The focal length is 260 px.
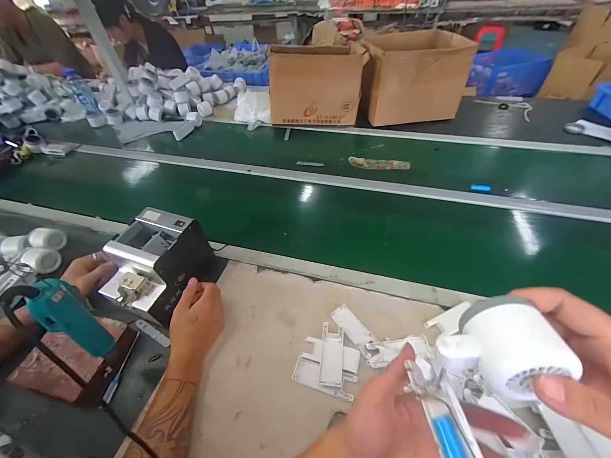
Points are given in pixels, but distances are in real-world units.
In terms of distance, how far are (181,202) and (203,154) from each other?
324 millimetres

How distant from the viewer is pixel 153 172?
1220mm

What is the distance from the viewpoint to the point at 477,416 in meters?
0.41

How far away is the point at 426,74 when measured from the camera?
106.8 cm

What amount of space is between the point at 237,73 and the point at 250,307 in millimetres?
1455

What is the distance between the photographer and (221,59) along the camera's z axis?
1.58 metres

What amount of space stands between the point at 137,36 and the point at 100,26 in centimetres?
61.5

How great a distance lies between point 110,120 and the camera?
1210 mm

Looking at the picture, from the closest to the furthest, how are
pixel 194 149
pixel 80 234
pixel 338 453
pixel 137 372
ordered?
pixel 338 453
pixel 137 372
pixel 80 234
pixel 194 149

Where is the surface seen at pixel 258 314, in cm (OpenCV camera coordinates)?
(-9.6, 17.5, 53.9)

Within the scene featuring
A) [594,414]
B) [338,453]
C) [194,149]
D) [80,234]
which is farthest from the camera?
[194,149]

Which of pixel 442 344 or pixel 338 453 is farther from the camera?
pixel 338 453

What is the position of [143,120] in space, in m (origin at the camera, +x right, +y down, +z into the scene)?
(-0.748, -0.499, 1.219)

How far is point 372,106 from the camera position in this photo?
1.03 metres

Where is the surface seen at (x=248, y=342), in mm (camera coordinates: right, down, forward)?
(-108, 216, 502)

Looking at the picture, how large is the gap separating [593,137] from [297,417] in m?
1.33

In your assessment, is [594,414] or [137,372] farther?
[137,372]

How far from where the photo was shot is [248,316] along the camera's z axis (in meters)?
0.53

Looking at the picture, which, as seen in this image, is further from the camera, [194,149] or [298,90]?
[194,149]

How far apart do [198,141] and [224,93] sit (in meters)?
0.32

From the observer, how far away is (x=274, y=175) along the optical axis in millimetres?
883

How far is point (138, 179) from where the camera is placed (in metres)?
1.23

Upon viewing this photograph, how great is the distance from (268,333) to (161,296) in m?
0.22
